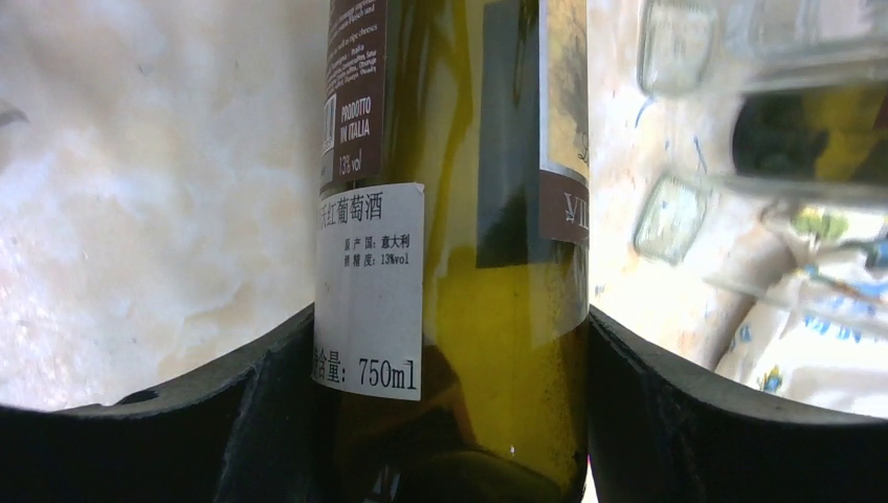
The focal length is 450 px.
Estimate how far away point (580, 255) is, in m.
0.11
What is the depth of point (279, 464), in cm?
9.5
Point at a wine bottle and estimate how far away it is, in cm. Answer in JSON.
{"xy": [448, 371], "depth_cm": 9.2}
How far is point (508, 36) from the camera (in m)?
0.10
